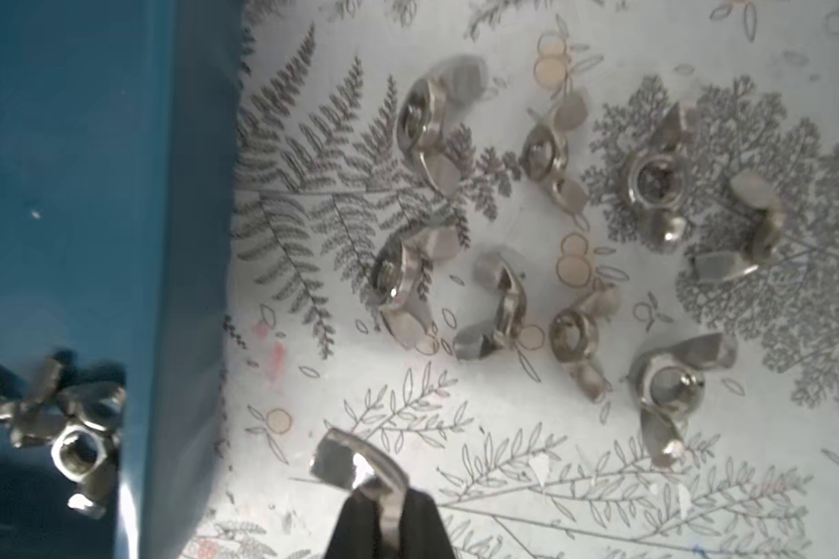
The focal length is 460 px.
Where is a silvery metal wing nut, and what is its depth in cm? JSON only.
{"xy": [446, 91], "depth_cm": 13.5}
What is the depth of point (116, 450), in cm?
15.4
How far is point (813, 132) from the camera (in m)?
0.141
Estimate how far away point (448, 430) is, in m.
0.151
